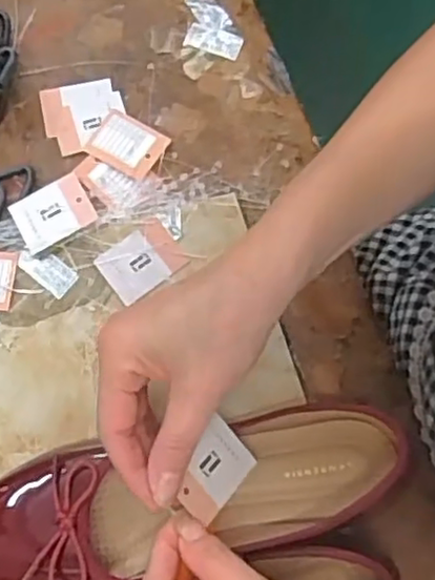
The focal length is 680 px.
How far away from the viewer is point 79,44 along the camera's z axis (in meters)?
0.482

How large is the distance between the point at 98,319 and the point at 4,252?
0.247 ft

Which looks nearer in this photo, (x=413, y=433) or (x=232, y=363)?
(x=232, y=363)

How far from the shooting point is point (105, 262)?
42.6 centimetres

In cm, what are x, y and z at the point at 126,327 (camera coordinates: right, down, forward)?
(-4.4, 1.7, 32.0)

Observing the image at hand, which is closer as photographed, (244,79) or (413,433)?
(413,433)

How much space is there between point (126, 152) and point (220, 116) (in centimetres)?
7.2

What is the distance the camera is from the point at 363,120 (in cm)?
36.1

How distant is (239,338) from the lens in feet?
1.038

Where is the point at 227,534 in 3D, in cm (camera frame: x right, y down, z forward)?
(0.3, 13.2, 37.7)

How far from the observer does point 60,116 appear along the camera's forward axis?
46.5cm

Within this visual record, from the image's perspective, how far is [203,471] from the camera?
350 mm

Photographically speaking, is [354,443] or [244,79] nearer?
[354,443]

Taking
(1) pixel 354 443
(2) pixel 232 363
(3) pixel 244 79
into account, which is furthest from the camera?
(3) pixel 244 79

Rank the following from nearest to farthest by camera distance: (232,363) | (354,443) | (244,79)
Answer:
(232,363), (354,443), (244,79)

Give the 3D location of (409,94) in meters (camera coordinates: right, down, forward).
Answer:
(0.098, -0.102, 0.360)

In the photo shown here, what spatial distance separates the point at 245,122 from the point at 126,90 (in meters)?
0.089

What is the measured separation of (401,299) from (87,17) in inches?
12.05

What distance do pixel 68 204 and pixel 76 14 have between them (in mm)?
167

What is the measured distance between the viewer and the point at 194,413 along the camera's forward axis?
1.046 ft

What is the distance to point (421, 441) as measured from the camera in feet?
1.401

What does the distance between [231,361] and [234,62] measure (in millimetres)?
257

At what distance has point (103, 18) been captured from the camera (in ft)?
1.609
